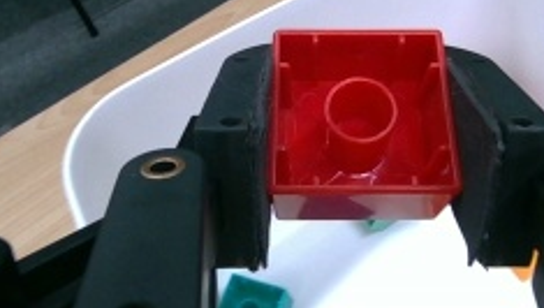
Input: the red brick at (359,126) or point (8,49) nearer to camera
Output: the red brick at (359,126)
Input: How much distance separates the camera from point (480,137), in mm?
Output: 83mm
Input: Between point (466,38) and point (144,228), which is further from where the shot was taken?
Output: point (466,38)
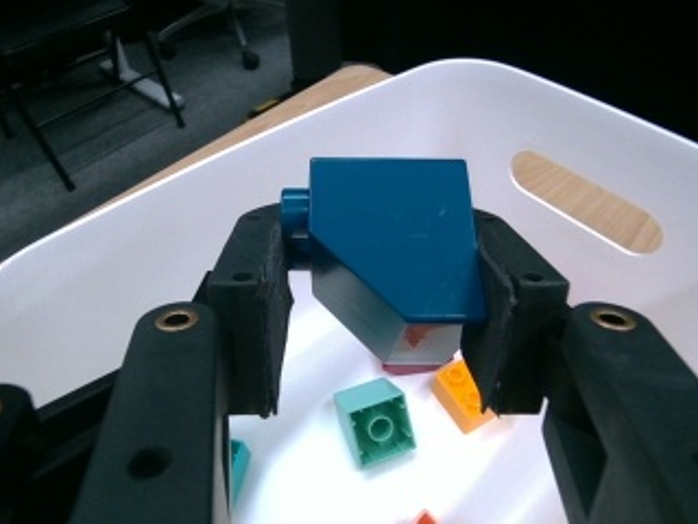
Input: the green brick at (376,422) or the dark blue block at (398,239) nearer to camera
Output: the dark blue block
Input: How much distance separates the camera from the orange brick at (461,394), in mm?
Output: 256mm
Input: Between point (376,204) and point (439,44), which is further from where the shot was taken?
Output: point (439,44)
